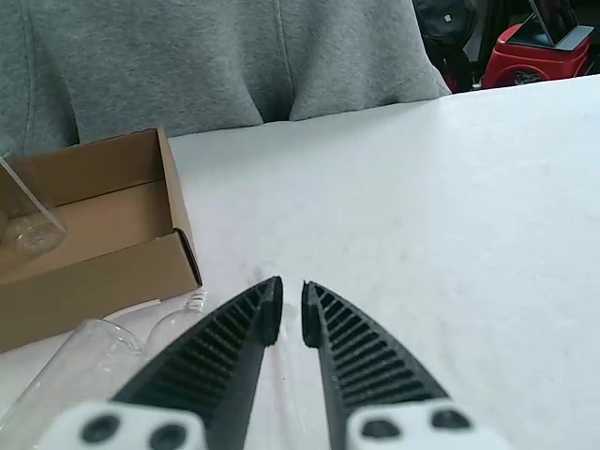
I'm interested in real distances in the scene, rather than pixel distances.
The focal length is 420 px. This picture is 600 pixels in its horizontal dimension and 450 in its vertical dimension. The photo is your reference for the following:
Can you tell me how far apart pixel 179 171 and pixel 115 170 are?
0.062 m

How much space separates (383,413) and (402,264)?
25.1 centimetres

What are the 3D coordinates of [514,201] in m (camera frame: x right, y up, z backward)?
(0.181, 0.021, -0.371)

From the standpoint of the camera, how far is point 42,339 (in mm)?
293

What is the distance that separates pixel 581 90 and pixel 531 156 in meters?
0.181

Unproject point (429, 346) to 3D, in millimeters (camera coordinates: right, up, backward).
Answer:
(77, -76, -266)

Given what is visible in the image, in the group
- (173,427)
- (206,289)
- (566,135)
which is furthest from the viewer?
(566,135)

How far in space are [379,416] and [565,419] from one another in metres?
0.213

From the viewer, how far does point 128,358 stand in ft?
0.866

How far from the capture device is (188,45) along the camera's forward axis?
458 mm

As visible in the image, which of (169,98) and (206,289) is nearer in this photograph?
(206,289)

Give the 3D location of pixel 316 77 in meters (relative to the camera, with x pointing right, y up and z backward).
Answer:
(0.011, 0.183, -0.522)

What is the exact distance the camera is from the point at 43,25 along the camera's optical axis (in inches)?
16.66

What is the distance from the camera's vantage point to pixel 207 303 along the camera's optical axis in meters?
0.304

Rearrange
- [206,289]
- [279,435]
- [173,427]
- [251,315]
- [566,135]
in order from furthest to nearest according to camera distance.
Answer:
[566,135], [206,289], [279,435], [251,315], [173,427]

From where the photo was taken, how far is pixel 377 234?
34.7 cm

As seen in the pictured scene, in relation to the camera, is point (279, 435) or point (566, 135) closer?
point (279, 435)

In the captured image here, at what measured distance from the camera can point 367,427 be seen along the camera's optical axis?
0.074 m

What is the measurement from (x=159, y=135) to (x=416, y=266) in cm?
26.9

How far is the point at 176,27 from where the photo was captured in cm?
44.3

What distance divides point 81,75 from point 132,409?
492mm

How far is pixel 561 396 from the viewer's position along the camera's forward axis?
0.242 m
